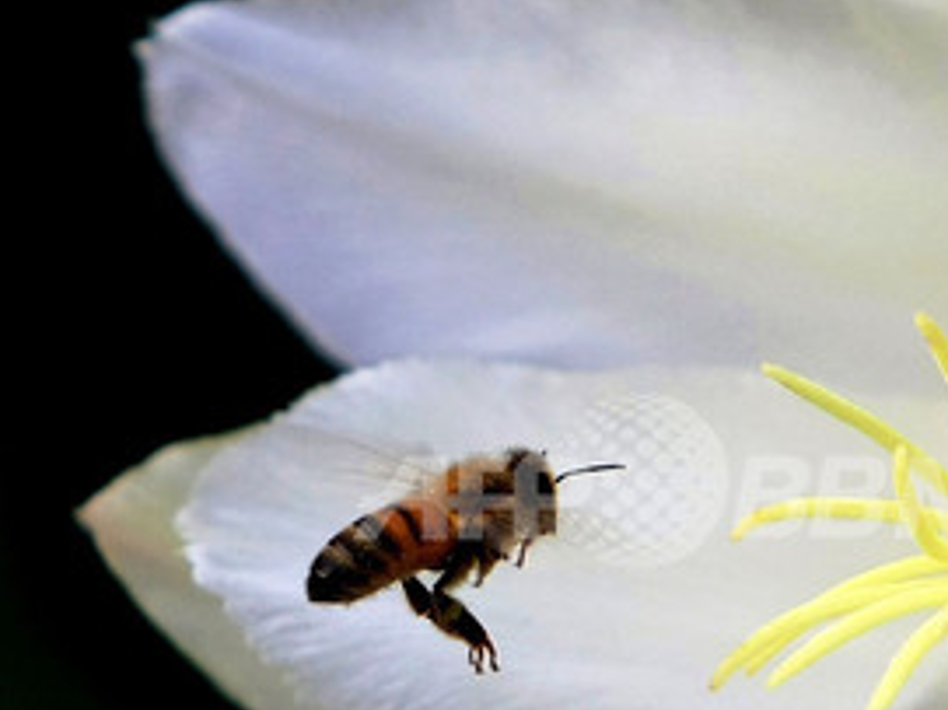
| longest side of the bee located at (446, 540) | 0.6 inches |
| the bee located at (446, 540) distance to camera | 7.1 inches |
